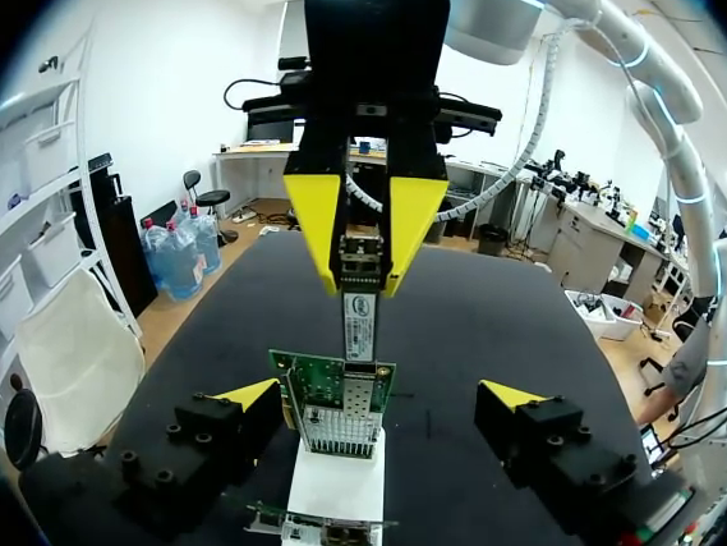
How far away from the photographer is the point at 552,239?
180.7cm

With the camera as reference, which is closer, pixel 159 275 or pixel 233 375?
pixel 233 375

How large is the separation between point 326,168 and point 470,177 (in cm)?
271.9

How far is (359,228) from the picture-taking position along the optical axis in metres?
2.533

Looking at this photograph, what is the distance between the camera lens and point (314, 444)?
17.5 centimetres

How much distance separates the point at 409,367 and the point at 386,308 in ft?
0.367

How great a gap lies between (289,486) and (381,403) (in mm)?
141

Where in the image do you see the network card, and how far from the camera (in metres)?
[322, 380], 0.137 metres

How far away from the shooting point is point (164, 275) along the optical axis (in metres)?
1.419

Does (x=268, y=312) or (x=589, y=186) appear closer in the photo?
(x=268, y=312)

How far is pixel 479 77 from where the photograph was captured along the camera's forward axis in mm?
2007

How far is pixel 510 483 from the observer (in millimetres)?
172

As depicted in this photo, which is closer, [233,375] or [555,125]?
[233,375]

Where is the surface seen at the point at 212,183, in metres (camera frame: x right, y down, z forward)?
(-1.538, -0.920, 2.324)

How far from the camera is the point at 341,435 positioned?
0.532 ft

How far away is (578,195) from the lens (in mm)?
1490

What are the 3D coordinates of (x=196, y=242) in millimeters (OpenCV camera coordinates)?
(-1100, -212, 1514)

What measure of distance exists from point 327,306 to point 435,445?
9.62 inches
